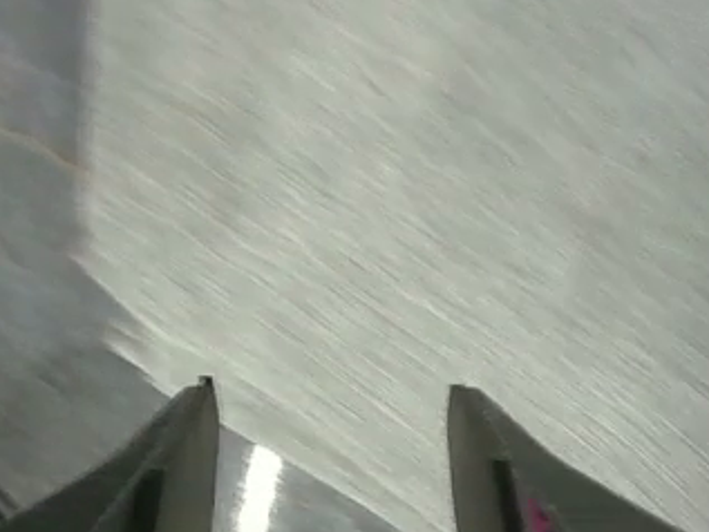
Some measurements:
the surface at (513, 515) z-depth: 3.8 inches
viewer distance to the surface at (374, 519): 10.4 inches
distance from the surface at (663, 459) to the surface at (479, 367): 2.0 inches
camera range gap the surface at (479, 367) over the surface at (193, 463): 4.1 inches
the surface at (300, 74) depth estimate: 9.4 inches
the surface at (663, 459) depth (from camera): 7.9 inches
